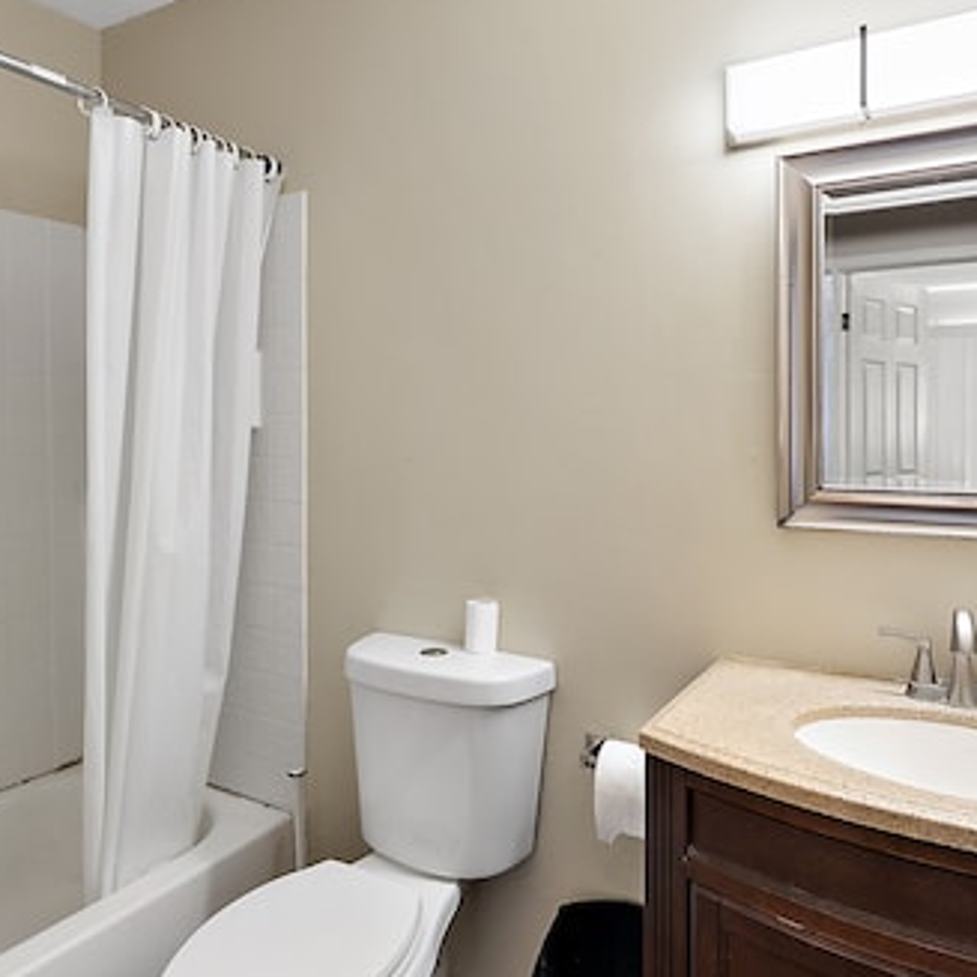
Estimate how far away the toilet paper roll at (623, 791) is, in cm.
142.6
